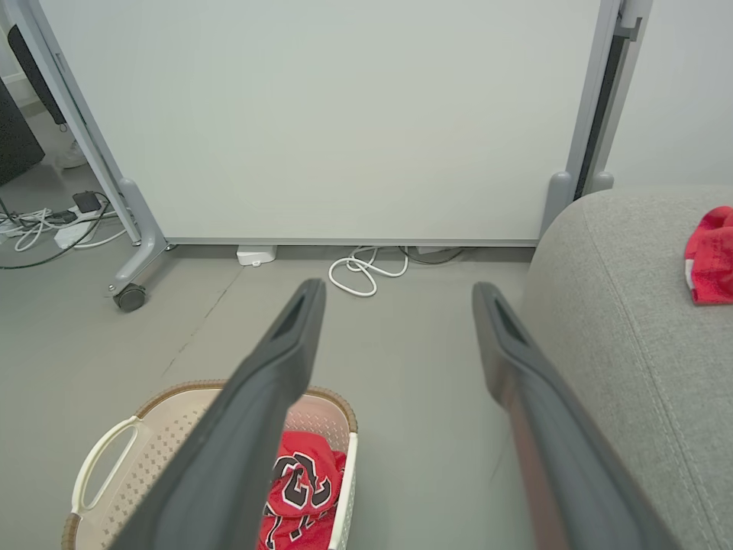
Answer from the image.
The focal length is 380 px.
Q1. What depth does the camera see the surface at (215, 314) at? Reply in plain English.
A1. The depth at the surface at (215, 314) is 852mm.

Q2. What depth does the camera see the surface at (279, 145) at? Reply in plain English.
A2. The depth at the surface at (279, 145) is 764mm.

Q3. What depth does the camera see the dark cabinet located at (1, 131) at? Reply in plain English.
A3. The depth at the dark cabinet located at (1, 131) is 1717mm.

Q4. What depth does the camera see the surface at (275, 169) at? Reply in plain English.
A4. The depth at the surface at (275, 169) is 800mm.

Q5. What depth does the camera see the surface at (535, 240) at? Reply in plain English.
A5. The depth at the surface at (535, 240) is 796mm.

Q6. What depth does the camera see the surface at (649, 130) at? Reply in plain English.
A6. The depth at the surface at (649, 130) is 608mm.

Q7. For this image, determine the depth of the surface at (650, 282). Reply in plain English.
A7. The surface at (650, 282) sits 292mm from the camera.

